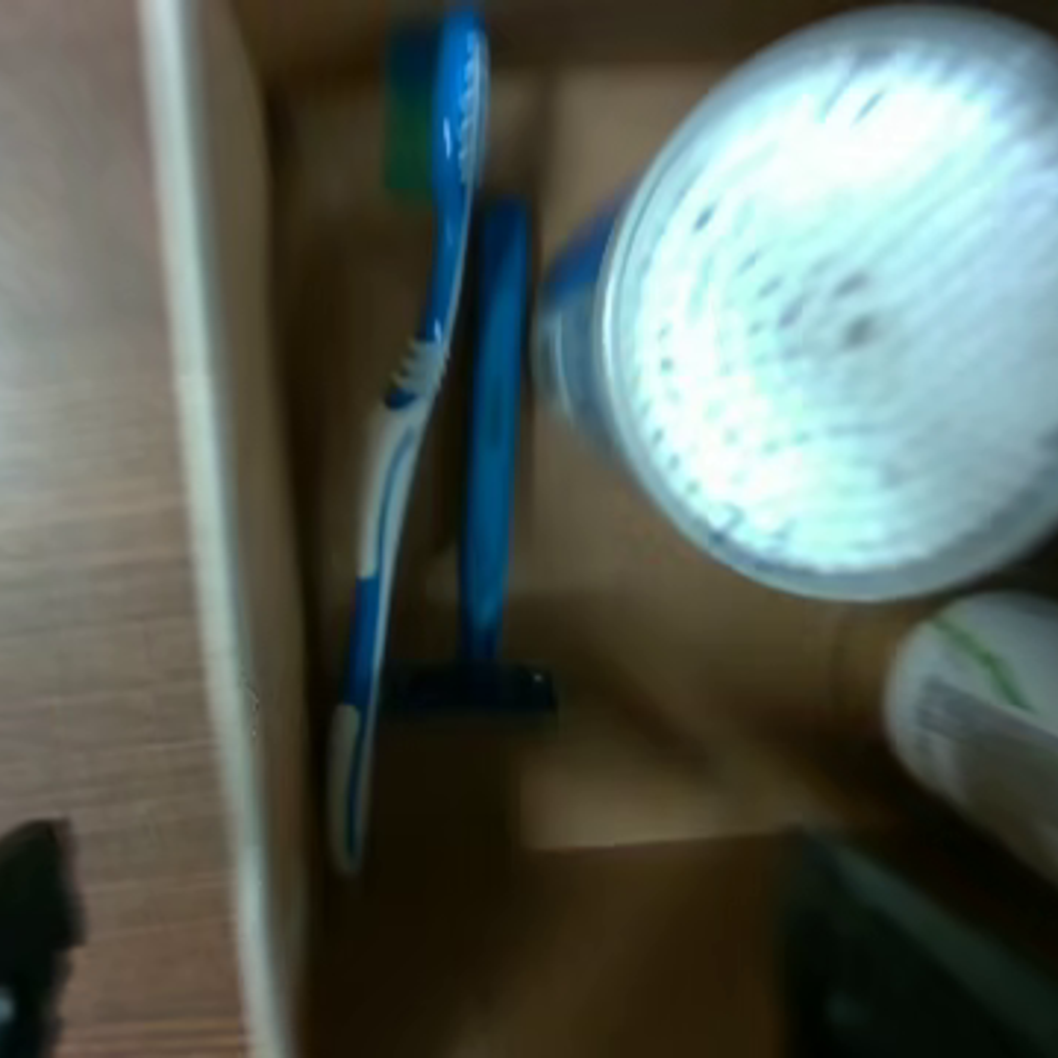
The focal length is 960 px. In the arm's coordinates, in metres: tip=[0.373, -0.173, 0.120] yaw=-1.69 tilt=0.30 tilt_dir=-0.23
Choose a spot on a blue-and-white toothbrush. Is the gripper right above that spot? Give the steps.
Blue-and-white toothbrush: at (462, 72)
Where the gripper would land: (404, 583)
Gap right in the picture ≈ 0.012 m
Gap up in the picture ≈ 0.114 m
Picture right, in the arm's axes = (cos(yaw), sin(yaw)) = (cos(-1.69), sin(-1.69)) = (-0.119, -0.993)
Picture up, in the arm's axes = (-sin(yaw), cos(yaw)) = (0.993, -0.119)
Move = gap right × picture right + gap up × picture up = 0.012 × (-0.119, -0.993) + 0.114 × (0.993, -0.119) = (0.112, -0.025) m
Target = tip + move = (0.373, -0.173) + (0.112, -0.025) = (0.485, -0.198) m
Distance to move = √(0.112² + (-0.025)²) = 0.115 m
Lined up (within 0.02 m)? 0.115 ≥ 0.02, so no
